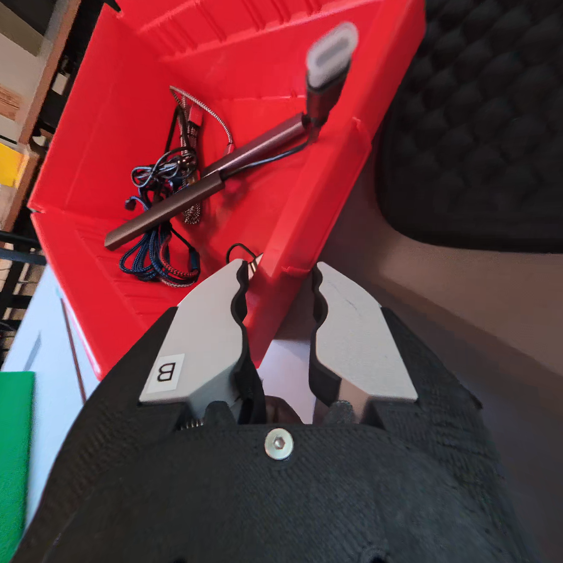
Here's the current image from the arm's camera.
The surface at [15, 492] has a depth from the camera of 0.346 m.
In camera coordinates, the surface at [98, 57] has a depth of 0.232 m.
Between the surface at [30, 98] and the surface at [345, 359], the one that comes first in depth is the surface at [345, 359].
